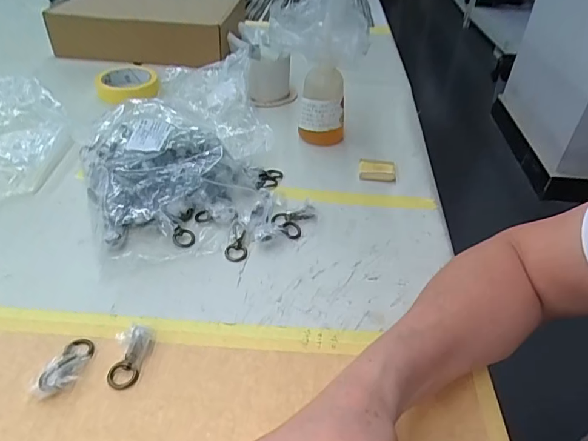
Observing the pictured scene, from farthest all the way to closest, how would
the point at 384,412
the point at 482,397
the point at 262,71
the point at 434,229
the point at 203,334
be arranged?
the point at 262,71
the point at 434,229
the point at 203,334
the point at 482,397
the point at 384,412

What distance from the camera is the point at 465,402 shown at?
0.33 meters

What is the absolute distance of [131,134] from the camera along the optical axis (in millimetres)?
518

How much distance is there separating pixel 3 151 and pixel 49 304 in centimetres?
28.1

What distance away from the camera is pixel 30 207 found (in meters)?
0.51

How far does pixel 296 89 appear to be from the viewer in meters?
0.76

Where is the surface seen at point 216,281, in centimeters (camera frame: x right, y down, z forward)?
(-7.6, 5.9, 43.0)

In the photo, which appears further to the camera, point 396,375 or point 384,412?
point 396,375

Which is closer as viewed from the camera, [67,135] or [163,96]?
[67,135]

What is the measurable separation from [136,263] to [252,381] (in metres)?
0.17

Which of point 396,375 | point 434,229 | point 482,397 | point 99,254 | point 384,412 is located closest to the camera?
point 384,412

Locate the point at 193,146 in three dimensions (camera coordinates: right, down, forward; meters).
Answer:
(-0.120, -0.089, 0.529)

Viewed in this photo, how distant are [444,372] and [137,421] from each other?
22.1 cm

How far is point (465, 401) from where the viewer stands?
33.3 centimetres

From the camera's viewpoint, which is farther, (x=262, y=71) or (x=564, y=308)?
(x=262, y=71)

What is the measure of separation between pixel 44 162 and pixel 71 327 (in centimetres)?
27.9

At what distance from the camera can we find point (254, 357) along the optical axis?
1.194 feet

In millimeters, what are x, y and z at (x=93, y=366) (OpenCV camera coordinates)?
(-160, 116, 353)

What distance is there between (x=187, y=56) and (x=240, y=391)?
67.6 centimetres

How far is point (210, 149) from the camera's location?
0.53m

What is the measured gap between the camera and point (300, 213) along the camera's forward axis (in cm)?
49.8

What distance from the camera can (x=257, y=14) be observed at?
111.9 centimetres

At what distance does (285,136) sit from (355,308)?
306 millimetres
